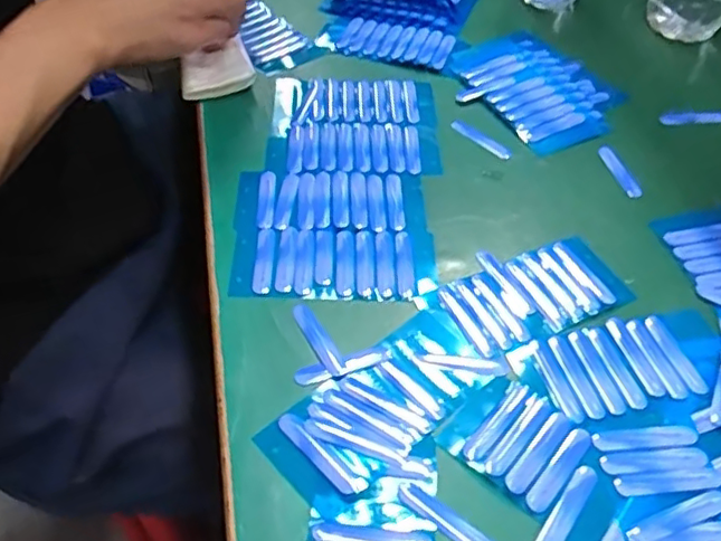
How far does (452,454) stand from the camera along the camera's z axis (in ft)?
1.053

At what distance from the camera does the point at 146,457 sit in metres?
0.514

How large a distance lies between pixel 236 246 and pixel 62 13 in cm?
18.1

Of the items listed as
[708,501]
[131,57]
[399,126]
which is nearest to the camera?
[708,501]

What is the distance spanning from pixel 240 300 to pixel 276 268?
3.0cm

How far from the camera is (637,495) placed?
312mm

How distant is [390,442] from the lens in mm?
324

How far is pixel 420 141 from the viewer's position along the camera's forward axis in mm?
480

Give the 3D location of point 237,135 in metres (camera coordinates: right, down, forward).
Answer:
(-0.089, -0.097, 0.480)

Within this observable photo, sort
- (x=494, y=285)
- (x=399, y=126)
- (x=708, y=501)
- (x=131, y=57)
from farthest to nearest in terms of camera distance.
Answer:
(x=399, y=126) > (x=131, y=57) > (x=494, y=285) > (x=708, y=501)

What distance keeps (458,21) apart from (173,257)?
1.044 feet

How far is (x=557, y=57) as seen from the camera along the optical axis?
0.551 metres

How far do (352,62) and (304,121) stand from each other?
8.7cm

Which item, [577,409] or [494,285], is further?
[494,285]

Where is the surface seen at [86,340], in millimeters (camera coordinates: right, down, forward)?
(-211, 54, 511)

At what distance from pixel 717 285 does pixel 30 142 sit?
42.0 cm

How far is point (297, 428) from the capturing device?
1.052ft

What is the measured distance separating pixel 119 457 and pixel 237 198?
0.236 metres

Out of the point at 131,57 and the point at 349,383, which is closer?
the point at 349,383

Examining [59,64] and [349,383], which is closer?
[349,383]

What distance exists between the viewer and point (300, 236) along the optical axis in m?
0.408

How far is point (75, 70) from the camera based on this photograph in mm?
414

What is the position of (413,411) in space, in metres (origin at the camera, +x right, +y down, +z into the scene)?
(0.026, 0.071, 0.338)
